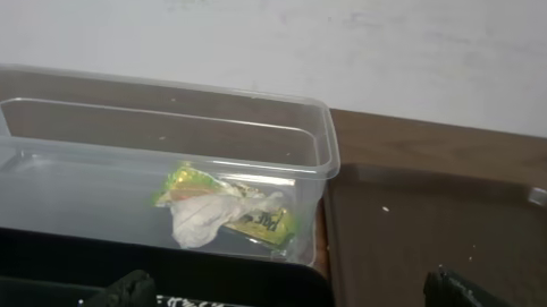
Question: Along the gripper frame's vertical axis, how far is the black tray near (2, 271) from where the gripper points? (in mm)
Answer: Down by 121mm.

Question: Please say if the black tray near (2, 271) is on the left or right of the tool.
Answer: Left.

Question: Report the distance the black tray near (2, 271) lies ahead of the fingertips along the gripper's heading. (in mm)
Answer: 133mm.

